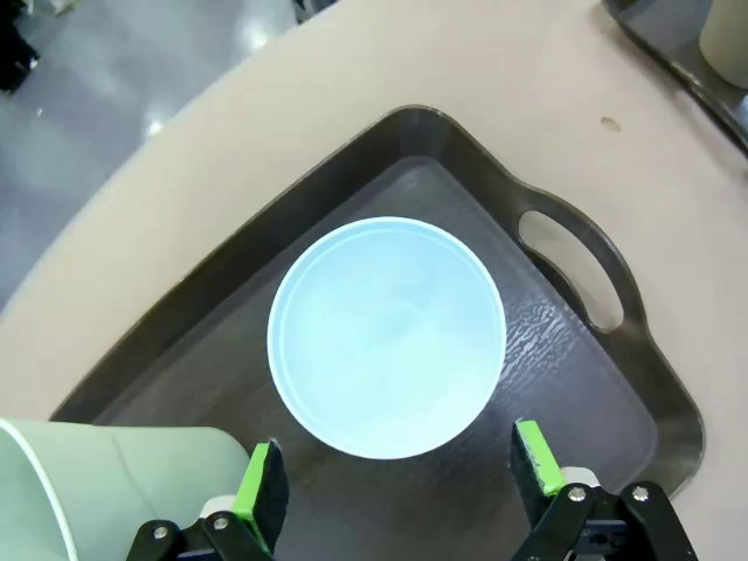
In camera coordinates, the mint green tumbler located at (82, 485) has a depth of 11 centimetres.
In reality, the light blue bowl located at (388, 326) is 11 centimetres wide.
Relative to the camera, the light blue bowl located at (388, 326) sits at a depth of 19 centimetres.
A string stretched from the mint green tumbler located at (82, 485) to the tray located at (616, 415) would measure 26 centimetres.
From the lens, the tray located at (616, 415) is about 21 centimetres away.
